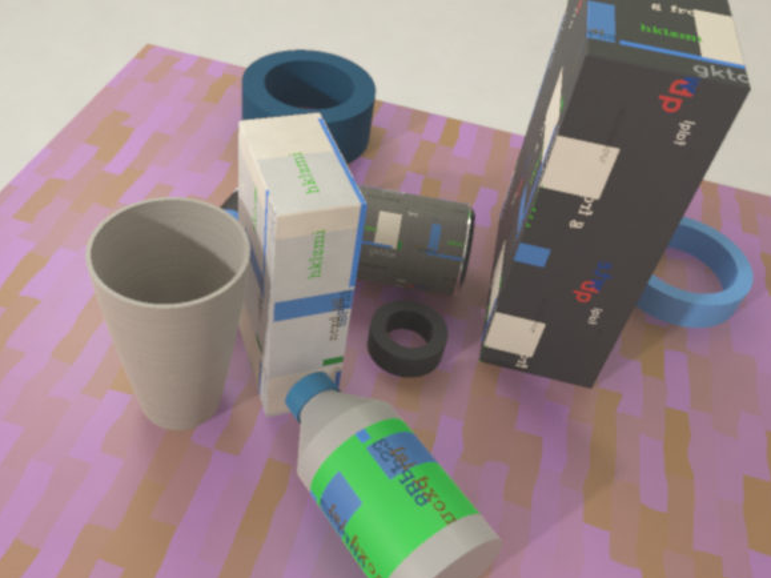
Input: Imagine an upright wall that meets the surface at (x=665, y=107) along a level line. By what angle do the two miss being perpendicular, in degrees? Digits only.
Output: 90
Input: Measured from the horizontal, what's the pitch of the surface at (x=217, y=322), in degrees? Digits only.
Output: 84
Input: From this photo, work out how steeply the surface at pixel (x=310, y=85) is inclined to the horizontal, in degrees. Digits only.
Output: 90
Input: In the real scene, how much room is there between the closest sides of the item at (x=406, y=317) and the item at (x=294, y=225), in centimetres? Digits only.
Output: 3.3
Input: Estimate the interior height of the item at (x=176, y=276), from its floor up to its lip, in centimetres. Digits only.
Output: 12.0
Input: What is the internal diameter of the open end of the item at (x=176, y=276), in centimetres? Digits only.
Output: 7.6
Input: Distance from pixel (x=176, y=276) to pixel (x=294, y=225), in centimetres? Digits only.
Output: 11.4
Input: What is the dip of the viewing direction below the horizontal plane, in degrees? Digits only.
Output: 45
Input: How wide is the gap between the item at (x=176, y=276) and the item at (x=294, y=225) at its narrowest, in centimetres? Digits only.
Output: 0.6
